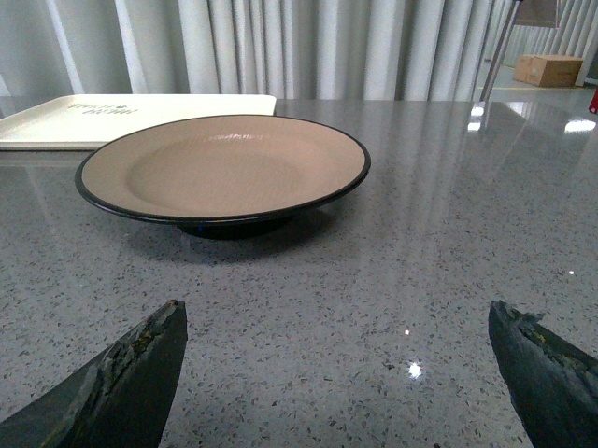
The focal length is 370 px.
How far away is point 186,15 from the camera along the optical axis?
64.3 centimetres

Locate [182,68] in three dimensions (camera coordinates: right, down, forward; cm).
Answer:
(-22.7, -31.1, 71.9)

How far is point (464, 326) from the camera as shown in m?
0.20

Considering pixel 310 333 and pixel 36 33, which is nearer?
pixel 310 333

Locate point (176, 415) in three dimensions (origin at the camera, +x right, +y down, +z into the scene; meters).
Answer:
(-0.052, 0.080, 0.157)

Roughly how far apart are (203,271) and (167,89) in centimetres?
59.9

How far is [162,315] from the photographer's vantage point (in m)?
0.09

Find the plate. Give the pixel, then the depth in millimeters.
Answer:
(225, 163), 354 millimeters

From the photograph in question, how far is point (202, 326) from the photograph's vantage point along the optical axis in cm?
20.1

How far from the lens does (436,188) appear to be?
1.193ft

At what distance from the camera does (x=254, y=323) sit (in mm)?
203

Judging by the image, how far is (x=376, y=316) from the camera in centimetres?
20.8

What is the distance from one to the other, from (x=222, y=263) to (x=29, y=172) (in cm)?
28.6

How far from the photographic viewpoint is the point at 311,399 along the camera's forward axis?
0.16 m

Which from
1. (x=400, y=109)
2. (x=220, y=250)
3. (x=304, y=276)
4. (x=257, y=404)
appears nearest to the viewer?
(x=257, y=404)

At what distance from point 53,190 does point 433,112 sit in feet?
1.88

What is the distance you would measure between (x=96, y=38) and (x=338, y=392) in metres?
0.78

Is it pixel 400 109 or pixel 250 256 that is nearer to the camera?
pixel 250 256
